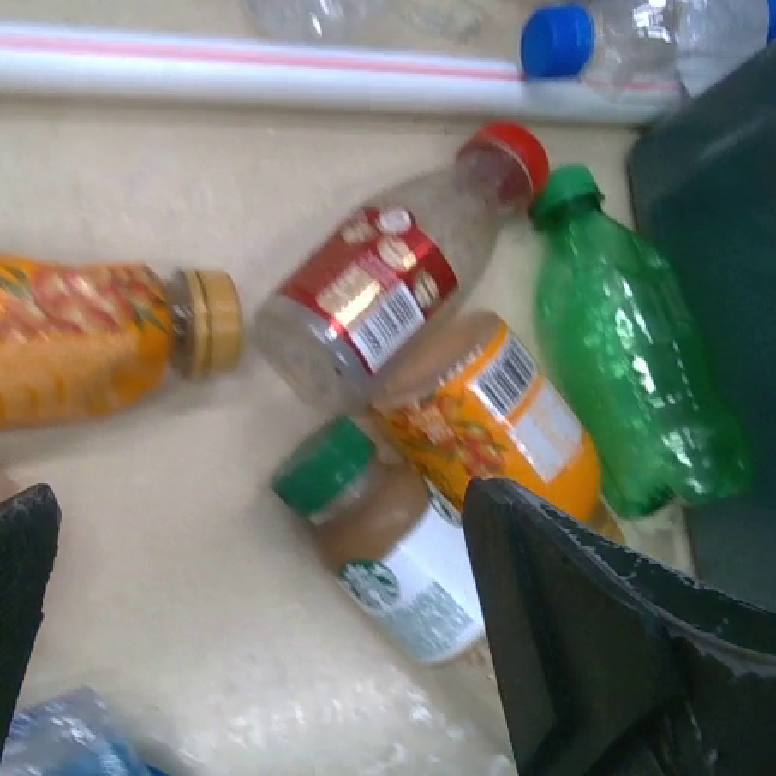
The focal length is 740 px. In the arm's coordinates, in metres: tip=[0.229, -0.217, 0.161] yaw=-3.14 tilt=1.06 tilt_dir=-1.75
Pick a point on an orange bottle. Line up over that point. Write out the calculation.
Orange bottle: pixel (470, 408)
Going straight down, the gripper lands at: (169, 499)
Offset right in the image: about 0.100 m
Offset up in the image: about 0.034 m
Image right, in the arm's axes = (cos(yaw), sin(yaw)) = (cos(-3.14), sin(-3.14)) = (-1.000, -0.002)
Image up, in the arm's axes = (-sin(yaw), cos(yaw)) = (0.002, -1.000)
Move = offset right * image right + offset up * image up = 0.100 * (-1.000, -0.002) + 0.034 * (0.002, -1.000) = (-0.100, -0.034) m
New position = tip + move = (0.229, -0.217) + (-0.100, -0.034) = (0.129, -0.251) m
Distance to move = sqrt((-0.100)^2 + (-0.034)^2) = 0.106 m
Lined up already (within 0.02 m)? 0.106 >= 0.02, so no
